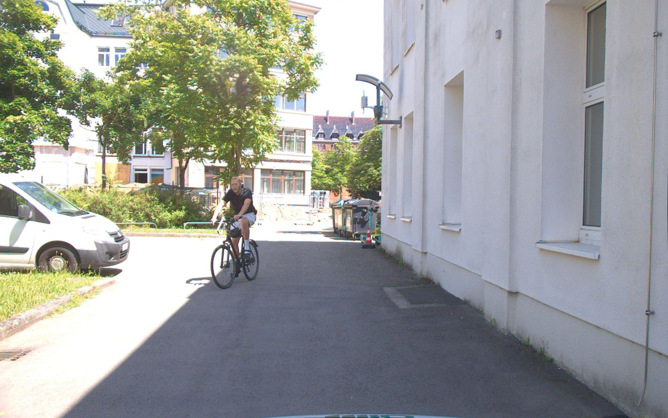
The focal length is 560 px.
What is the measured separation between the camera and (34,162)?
2432 centimetres

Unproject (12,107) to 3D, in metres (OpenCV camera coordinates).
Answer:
(-14.09, -4.01, 24.16)

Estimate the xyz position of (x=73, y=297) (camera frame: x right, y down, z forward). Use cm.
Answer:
(-382, 126, 807)

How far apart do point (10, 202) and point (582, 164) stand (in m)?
10.8

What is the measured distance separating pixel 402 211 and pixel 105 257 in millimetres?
6620

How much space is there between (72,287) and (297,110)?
5227 cm

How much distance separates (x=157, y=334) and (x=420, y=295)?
4065 millimetres

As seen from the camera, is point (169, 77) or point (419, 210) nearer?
point (419, 210)

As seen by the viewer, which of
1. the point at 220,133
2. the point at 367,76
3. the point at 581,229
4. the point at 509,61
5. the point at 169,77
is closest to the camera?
the point at 581,229

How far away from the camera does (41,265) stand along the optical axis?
397 inches

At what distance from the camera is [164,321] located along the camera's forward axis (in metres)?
7.08

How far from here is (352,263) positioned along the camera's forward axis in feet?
42.5

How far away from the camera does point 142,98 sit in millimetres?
27513

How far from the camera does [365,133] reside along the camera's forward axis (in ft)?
241

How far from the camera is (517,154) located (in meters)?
6.16

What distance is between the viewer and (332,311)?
762cm

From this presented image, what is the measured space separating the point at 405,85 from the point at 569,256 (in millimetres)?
8718

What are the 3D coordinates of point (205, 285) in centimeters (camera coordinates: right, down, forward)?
(-232, 132, 972)

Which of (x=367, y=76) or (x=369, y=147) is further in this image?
(x=369, y=147)

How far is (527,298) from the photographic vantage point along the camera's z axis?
6.02 meters

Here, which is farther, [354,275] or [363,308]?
[354,275]

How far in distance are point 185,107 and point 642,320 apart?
24012 millimetres

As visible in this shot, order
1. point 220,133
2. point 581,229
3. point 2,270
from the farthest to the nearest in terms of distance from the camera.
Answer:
point 220,133 → point 2,270 → point 581,229
